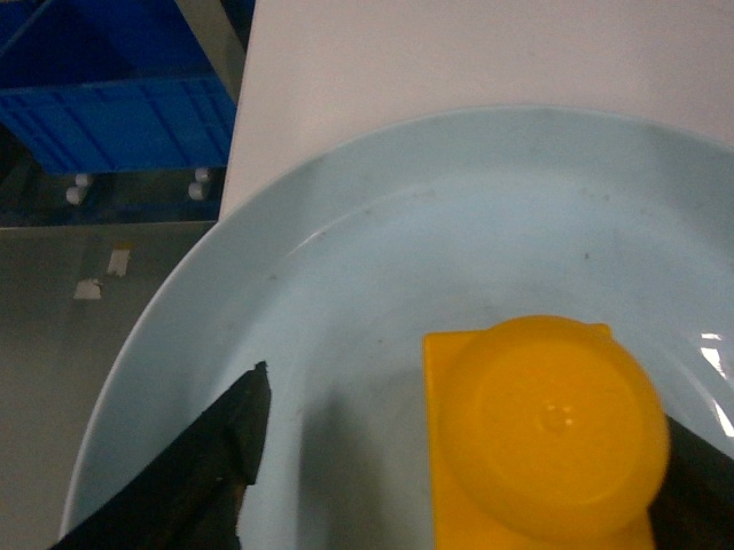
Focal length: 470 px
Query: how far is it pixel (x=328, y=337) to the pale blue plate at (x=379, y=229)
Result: 32 millimeters
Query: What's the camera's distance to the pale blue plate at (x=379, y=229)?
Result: 125 millimeters
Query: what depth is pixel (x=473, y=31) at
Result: 159 millimeters
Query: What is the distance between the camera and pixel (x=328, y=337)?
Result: 118 millimeters
